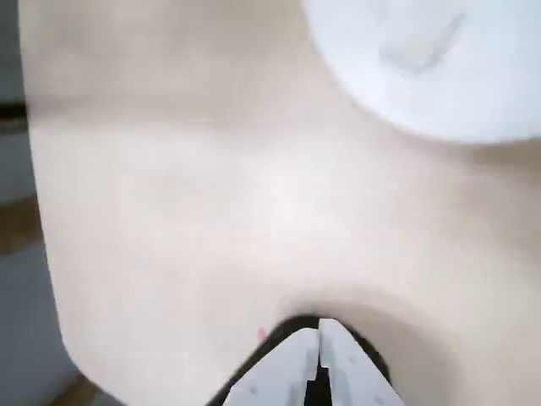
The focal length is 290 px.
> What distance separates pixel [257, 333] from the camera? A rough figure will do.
approximately 28 cm
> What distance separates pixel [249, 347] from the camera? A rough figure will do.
approximately 29 cm
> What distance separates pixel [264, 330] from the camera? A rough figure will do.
approximately 27 cm
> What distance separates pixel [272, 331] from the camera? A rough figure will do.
approximately 27 cm
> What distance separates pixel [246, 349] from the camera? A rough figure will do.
approximately 29 cm
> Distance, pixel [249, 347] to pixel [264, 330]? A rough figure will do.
approximately 3 cm
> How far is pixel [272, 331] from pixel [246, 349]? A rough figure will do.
approximately 4 cm
